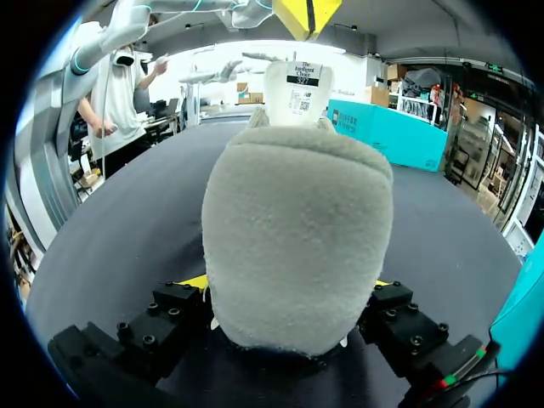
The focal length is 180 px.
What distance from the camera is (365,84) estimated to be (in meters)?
3.38

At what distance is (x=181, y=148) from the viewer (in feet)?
1.43

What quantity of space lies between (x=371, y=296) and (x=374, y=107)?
15.80 inches

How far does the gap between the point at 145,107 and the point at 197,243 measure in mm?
3024

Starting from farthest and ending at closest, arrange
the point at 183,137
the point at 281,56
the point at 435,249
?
the point at 281,56 > the point at 183,137 > the point at 435,249

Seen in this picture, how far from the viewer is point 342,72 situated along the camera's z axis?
3200mm

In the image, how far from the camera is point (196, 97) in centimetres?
162.1

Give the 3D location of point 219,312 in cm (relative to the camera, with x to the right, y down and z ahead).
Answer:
(-2.7, 4.3, 6.2)

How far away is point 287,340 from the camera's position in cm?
5.4

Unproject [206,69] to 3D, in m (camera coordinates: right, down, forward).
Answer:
(-0.792, -1.442, 1.289)

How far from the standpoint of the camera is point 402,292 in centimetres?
6.5

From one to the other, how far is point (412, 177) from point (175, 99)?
2.50 meters

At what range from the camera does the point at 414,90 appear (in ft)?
7.12

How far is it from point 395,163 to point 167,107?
250.2 centimetres

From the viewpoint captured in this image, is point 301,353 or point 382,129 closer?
point 301,353

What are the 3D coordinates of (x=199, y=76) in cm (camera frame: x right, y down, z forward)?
(-86.2, -135.1, 129.7)

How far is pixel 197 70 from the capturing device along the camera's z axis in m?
1.27

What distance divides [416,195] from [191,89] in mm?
2224

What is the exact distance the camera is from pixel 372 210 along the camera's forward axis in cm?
4.8

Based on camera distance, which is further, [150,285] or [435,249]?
[435,249]

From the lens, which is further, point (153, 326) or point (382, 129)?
point (382, 129)

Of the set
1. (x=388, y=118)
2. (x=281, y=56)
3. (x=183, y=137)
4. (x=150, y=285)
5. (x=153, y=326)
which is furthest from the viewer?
(x=281, y=56)

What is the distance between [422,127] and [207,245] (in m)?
0.53
